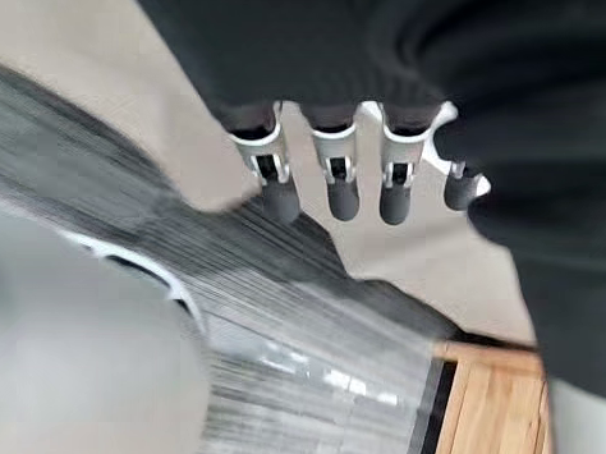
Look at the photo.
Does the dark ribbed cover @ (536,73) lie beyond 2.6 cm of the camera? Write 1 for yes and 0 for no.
1

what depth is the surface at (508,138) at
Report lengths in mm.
55

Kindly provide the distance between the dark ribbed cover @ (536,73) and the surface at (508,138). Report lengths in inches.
0.4

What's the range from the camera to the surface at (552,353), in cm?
6.4

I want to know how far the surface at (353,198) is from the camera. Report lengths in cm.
19.4

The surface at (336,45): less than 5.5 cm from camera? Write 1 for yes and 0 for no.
0

